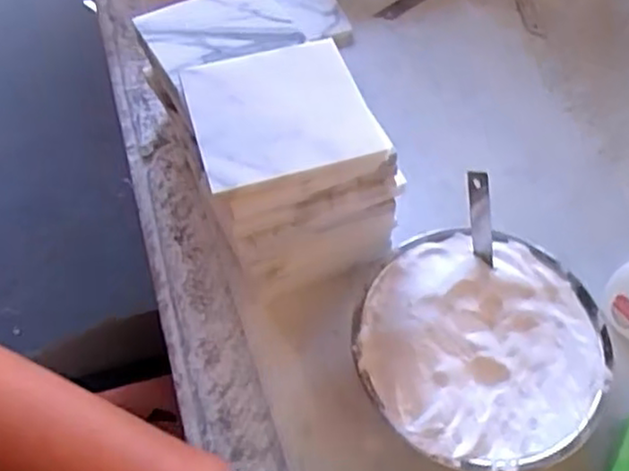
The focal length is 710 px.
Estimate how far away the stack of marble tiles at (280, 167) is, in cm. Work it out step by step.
Edge pixels: (259, 52), (329, 277)
Real size ≈ 15.2 cm
Apparent size = √((329 − 259)² + (277 − 52)²) = 236 px
Depth = focal length × real size / apparent size = 710 × 15.2 / 236 = 45.7 cm
